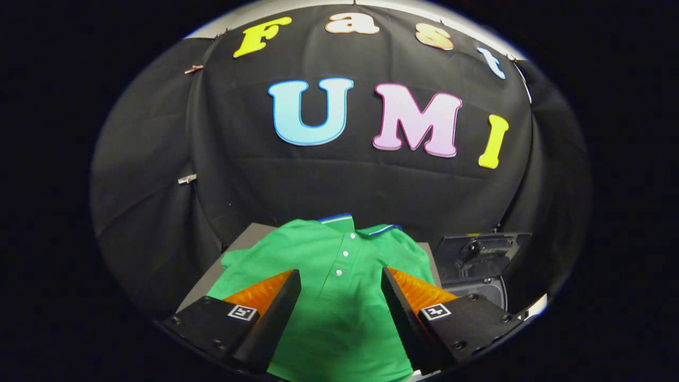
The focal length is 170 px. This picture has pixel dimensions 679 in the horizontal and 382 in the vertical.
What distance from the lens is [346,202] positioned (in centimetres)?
77.9

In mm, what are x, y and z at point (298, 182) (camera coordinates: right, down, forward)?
(-196, -77, 742)

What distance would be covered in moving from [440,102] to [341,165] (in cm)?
52.3

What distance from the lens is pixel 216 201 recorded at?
2.652 ft

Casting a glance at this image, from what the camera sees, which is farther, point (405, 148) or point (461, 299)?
point (405, 148)

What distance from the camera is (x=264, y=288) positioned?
0.330 ft

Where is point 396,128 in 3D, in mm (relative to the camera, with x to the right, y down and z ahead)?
(204, -311, 603)

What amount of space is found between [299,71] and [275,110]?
0.214 meters

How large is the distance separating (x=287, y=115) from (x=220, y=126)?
36.4cm

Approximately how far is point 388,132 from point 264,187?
608 mm

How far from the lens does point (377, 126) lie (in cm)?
60.6

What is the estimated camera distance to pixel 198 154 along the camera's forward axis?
0.654 metres

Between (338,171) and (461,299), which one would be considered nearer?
(461,299)

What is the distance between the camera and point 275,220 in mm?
863

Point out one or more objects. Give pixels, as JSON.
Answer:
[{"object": "green shirt", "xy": [339, 265]}]

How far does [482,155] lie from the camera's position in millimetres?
611

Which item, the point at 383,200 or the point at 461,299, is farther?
the point at 383,200

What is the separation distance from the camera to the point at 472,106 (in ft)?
1.644
